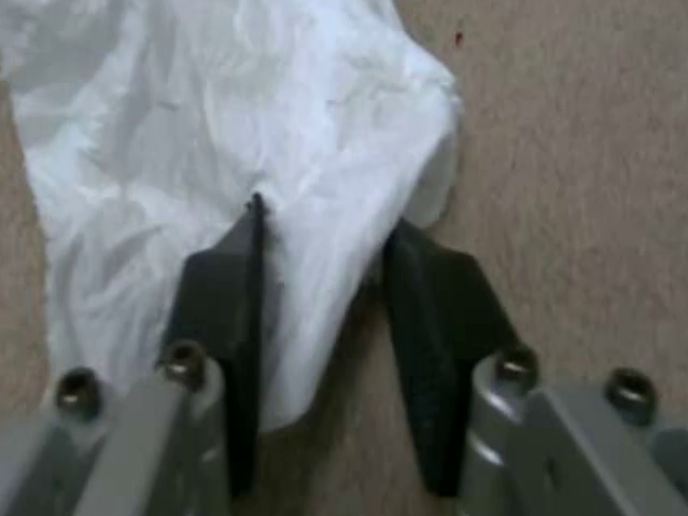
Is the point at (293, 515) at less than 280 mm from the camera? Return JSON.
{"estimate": true}

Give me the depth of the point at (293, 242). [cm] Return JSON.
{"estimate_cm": 12.2}

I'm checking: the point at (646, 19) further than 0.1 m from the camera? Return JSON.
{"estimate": true}

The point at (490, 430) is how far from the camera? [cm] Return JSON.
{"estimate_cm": 9.0}

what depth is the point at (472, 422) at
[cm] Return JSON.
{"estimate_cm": 9.3}

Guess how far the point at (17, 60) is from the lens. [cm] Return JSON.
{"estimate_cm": 12.3}

